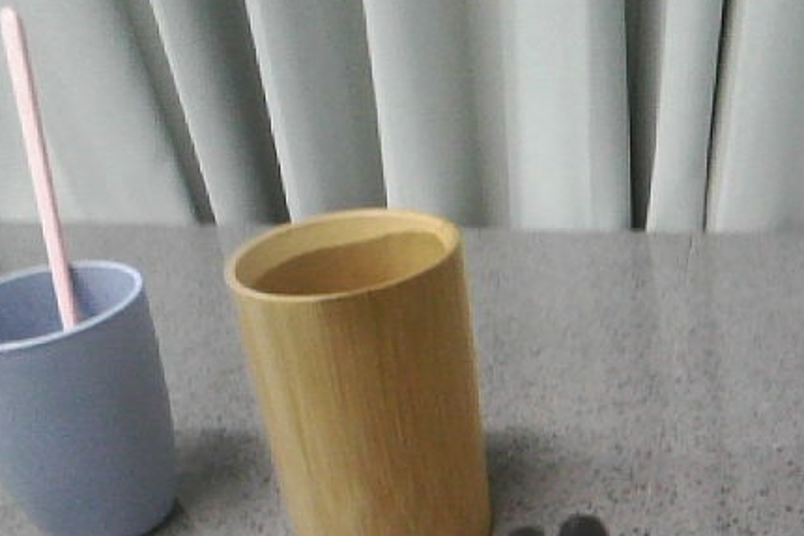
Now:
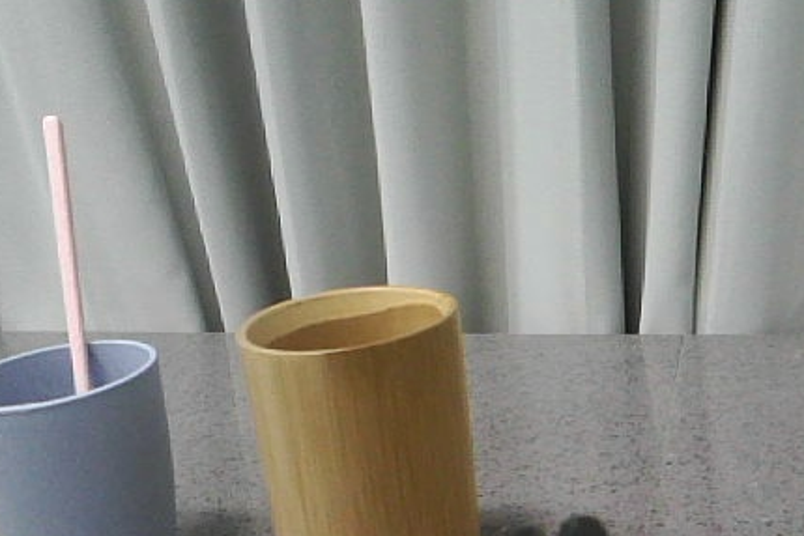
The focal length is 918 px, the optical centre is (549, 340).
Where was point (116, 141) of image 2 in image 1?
[89, 19]
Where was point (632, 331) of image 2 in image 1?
[640, 225]
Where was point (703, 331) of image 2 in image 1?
[714, 226]
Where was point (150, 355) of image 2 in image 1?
[136, 282]
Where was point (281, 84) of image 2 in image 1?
out of view
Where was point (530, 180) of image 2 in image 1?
[533, 65]
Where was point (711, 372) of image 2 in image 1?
[721, 276]
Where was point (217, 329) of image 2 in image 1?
[208, 219]
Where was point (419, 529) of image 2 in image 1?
[424, 474]
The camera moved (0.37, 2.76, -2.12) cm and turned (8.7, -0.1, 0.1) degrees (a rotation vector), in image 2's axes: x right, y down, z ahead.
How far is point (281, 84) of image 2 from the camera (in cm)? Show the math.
In image 1: out of view, so can't triangulate
Estimated depth ≈ 69.9 cm
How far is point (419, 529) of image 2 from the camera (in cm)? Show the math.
In image 1: (424, 474)
Lens distortion: small
With the camera's turn undone = (424, 474) rotated by (-8.7, 0.1, -0.1) degrees = (422, 621)
Shift in y = 621 - 529 = 92 px
Pixels from centre = 621 - 340 = 281 px
Depth = (focal length · move down - pixels from centre · move ahead) / shift = (918 · 2.76 - 281 · (-2.12)) / 92 = (2533.68 - (-595.72)) / 92 = 3129.4 / 92 = 34.0 cm
